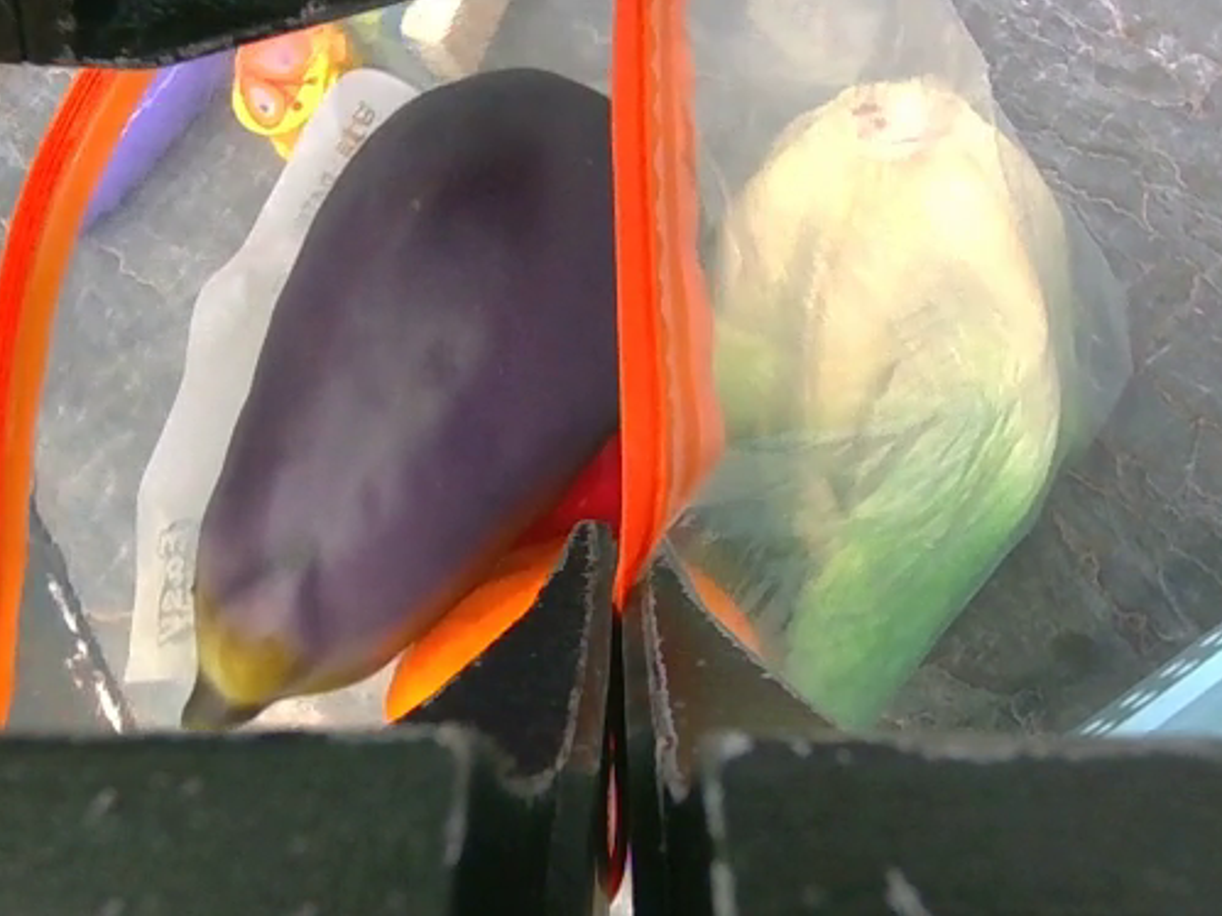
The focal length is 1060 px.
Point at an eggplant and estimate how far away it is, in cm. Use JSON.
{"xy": [424, 422], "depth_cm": 17.9}
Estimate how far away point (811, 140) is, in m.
0.203
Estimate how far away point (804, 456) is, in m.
0.205
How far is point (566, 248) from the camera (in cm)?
18.3
